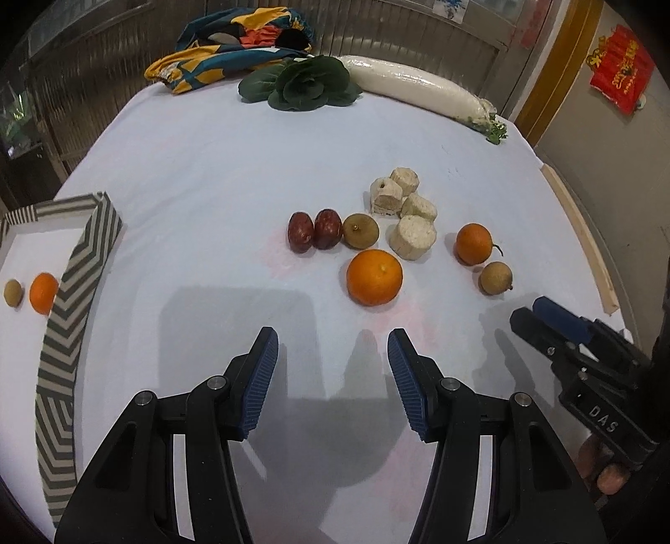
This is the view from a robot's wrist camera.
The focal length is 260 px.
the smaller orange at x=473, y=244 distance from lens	17.3cm
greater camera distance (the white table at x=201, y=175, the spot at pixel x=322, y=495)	The white table at x=201, y=175
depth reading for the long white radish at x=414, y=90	33.0cm
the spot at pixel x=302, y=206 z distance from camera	19.4cm
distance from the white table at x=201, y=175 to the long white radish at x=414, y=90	35.7cm
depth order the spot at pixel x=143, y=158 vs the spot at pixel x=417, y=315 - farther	The spot at pixel x=143, y=158
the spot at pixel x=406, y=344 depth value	10.3cm
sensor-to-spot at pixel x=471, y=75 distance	44.2cm
